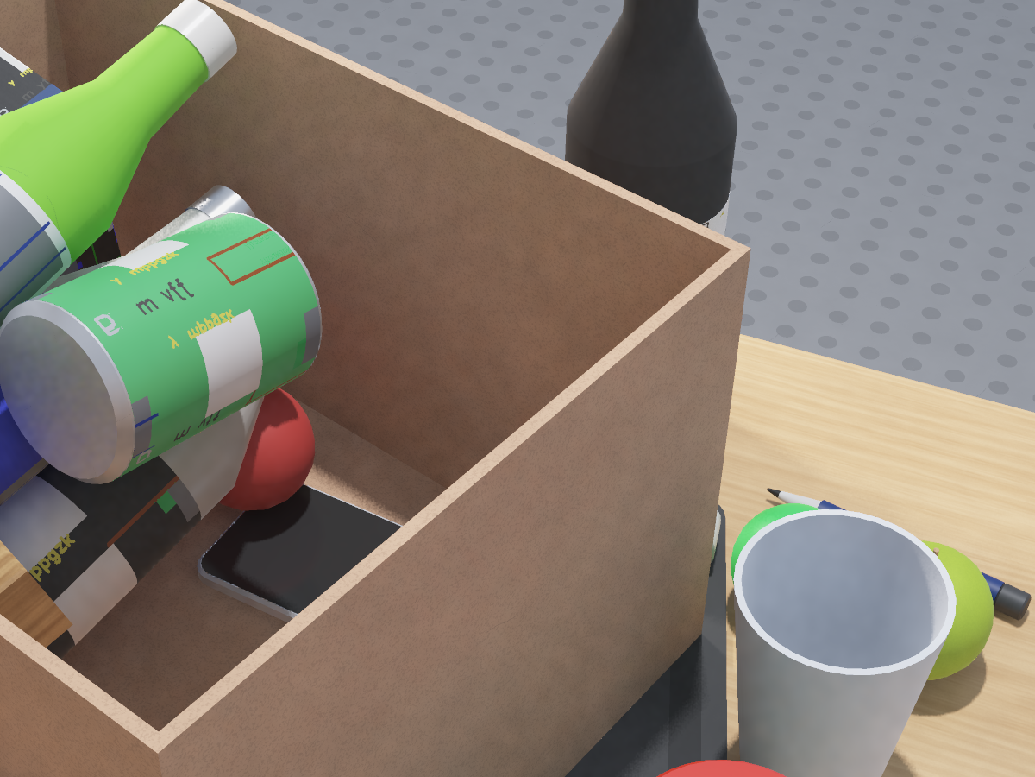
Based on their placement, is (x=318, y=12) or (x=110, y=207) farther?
(x=318, y=12)

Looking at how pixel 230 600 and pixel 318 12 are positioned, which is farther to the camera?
pixel 318 12

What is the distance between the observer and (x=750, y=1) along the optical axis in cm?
259.5

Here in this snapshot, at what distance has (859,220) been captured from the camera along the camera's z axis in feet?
7.266

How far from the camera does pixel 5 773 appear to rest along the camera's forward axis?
1.998 feet

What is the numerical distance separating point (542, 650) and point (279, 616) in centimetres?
17.7

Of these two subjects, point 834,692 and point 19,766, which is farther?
point 834,692

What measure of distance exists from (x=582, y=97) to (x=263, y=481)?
22.5 cm

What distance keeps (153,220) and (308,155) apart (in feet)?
0.485

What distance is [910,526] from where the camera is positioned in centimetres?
89.3

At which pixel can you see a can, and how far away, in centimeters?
[158,345], 67.6 centimeters

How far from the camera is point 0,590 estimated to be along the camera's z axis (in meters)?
0.679

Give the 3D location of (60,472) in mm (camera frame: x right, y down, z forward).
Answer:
(-189, 35, 763)

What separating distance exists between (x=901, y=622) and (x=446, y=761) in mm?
205

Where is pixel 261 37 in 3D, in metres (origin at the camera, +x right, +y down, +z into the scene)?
(-0.112, -0.153, 0.804)

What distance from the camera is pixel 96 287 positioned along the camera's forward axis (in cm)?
68.2

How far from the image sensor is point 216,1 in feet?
2.678

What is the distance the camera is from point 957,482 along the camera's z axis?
0.916 meters
